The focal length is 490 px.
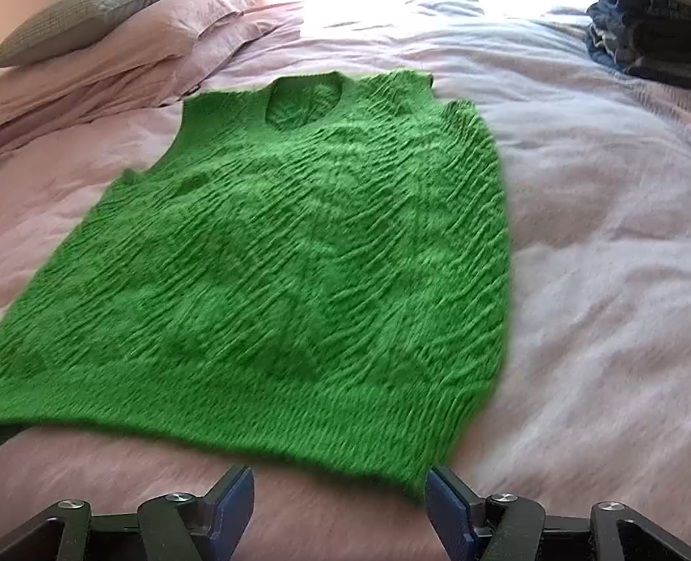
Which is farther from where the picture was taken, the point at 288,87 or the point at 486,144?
the point at 288,87

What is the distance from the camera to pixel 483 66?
2.061 ft

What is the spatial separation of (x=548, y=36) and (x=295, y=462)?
823mm

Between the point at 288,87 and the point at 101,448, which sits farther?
the point at 288,87

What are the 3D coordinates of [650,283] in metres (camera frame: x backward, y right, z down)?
(-0.253, 0.181, -0.005)

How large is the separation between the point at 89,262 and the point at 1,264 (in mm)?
168

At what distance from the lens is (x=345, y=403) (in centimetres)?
23.4

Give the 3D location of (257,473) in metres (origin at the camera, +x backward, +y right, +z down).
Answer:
(-0.215, -0.041, 0.089)

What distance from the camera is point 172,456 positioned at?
0.738ft

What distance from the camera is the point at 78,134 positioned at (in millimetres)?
789

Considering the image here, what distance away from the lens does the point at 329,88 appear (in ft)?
2.007

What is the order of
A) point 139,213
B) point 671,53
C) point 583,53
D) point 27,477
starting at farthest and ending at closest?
point 583,53
point 671,53
point 139,213
point 27,477

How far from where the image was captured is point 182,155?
0.564 m

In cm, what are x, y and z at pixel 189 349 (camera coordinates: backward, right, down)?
(-27.1, -9.0, 3.8)

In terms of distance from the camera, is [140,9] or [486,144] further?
[140,9]

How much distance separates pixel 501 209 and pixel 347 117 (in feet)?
0.892

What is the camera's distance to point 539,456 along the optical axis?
191 mm

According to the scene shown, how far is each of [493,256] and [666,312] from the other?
10.9 cm

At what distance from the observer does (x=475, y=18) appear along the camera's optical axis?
0.847 meters

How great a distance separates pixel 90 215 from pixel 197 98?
0.770ft

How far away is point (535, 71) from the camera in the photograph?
582 mm

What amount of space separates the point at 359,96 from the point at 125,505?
515 millimetres

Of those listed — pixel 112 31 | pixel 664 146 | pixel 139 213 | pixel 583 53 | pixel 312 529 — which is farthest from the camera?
pixel 112 31
